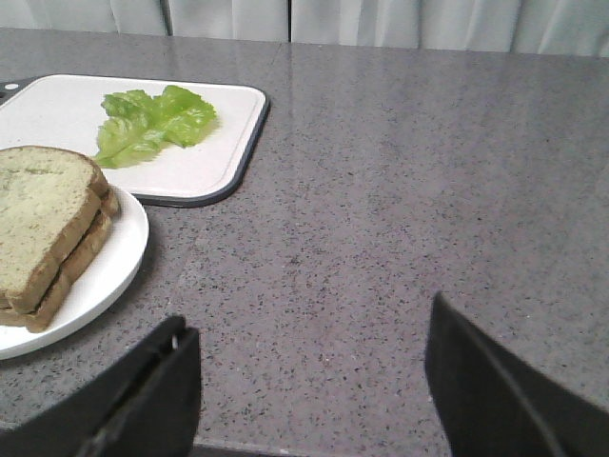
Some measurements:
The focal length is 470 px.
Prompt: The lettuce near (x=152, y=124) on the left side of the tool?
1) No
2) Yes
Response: 2

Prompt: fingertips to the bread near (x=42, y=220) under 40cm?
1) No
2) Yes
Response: 2

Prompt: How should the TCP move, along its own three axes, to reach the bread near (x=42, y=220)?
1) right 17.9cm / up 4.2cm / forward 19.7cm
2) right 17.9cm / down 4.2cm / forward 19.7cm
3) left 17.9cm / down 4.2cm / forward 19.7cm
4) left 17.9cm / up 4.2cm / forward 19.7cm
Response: 3

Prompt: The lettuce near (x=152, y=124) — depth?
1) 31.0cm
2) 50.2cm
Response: 2

